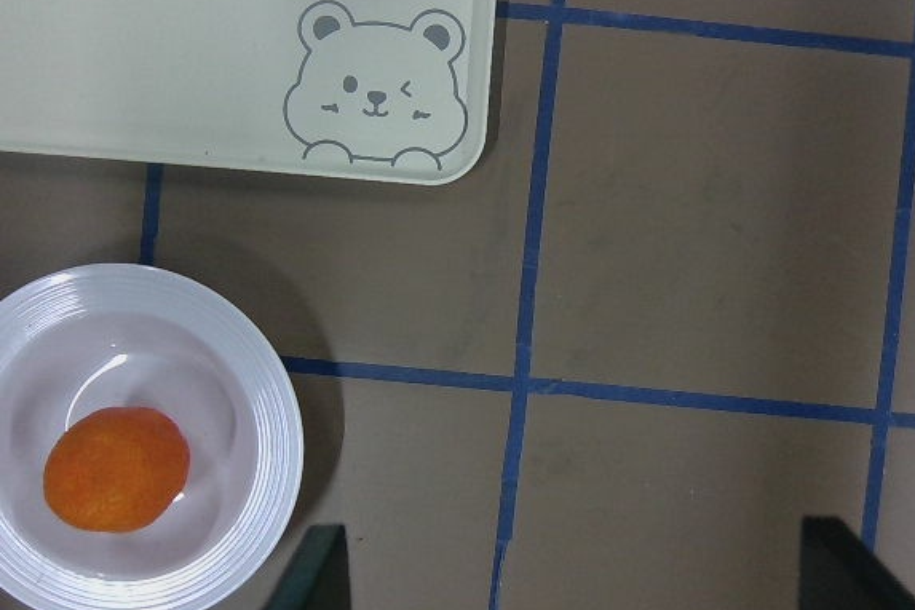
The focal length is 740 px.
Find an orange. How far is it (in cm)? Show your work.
Position in the image: (115, 470)
Opposite edges: (116, 407), (116, 530)
Apparent span = 530 − 407 = 123 px
Physical span ≈ 6.9 cm
Depth = focal length × physical span / apparent span = 740 × 6.9 / 123 = 41.5 cm
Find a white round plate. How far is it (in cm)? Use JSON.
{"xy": [98, 337], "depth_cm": 46.0}
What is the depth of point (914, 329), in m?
0.487
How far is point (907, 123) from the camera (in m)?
0.482
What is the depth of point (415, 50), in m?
0.473
